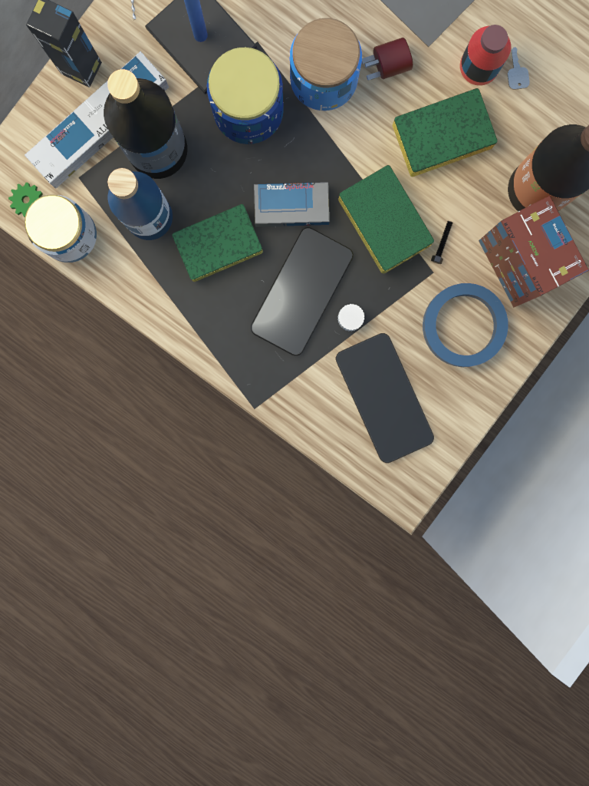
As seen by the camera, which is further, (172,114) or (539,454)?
(539,454)

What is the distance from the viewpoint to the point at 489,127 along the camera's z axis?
56.86 inches

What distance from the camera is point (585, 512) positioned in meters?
1.270

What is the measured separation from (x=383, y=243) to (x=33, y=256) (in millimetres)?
868

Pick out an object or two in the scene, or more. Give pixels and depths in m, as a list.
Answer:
- bottle (485, 54): 1.384 m

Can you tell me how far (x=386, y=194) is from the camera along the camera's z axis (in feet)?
4.727

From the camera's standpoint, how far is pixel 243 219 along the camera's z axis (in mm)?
1448

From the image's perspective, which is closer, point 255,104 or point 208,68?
point 255,104

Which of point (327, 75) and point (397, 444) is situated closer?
point (327, 75)

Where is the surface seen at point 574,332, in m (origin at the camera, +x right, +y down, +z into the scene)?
(0.498, -0.107, 2.083)

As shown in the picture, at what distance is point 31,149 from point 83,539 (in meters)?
0.854

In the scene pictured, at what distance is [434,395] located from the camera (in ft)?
4.846

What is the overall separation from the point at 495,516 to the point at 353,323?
1.301ft

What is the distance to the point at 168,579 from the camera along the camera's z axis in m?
2.082

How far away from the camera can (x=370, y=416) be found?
1.469m

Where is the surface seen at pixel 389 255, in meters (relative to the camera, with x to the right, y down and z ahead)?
(0.117, -0.169, 1.440)

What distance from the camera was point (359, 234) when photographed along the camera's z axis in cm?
147.1

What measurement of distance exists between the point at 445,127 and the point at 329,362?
325 mm
